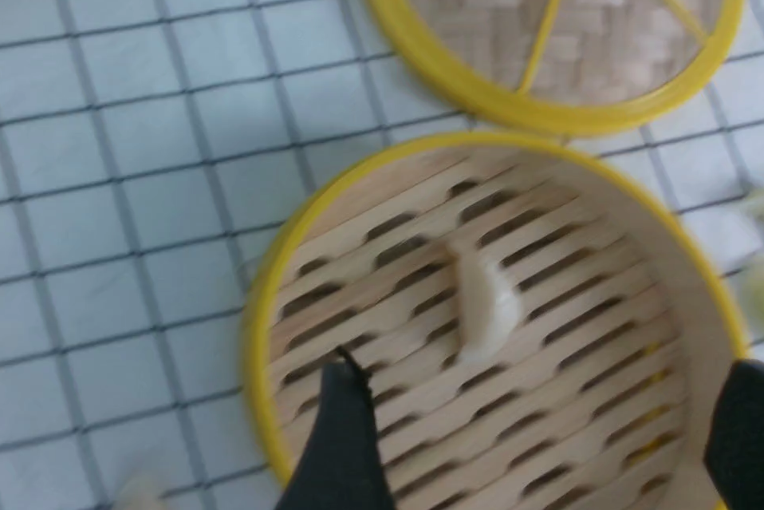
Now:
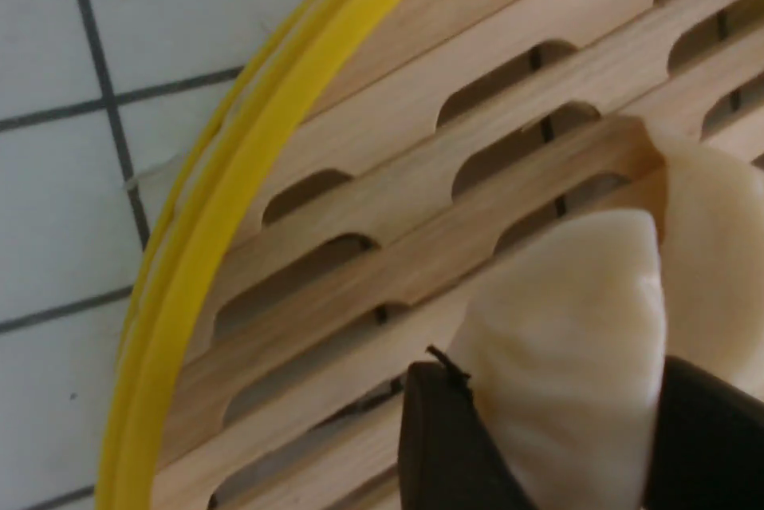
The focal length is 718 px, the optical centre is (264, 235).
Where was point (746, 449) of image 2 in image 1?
on the gripper
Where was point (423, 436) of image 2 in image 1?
on the gripper
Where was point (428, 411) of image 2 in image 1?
on the gripper
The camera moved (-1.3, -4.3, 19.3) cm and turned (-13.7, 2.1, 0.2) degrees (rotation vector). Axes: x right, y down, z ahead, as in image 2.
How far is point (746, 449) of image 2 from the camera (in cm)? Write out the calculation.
Match in image 1: it moves with the camera, so can't triangulate
Depth ≈ 9.1 cm
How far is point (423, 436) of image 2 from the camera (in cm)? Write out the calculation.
Match in image 1: it moves with the camera, so can't triangulate
Depth ≈ 9.3 cm
